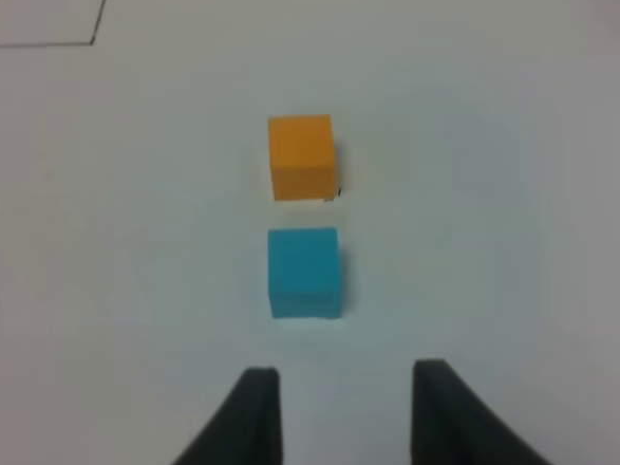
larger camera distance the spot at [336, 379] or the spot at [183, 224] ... The spot at [183, 224]
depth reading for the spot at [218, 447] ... 3.5 inches
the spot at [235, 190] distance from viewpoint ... 17.2 inches
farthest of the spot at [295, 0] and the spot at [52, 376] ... The spot at [295, 0]
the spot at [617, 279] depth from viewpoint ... 15.7 inches
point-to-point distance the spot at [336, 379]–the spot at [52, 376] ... 6.4 inches
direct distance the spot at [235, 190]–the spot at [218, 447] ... 14.0 inches
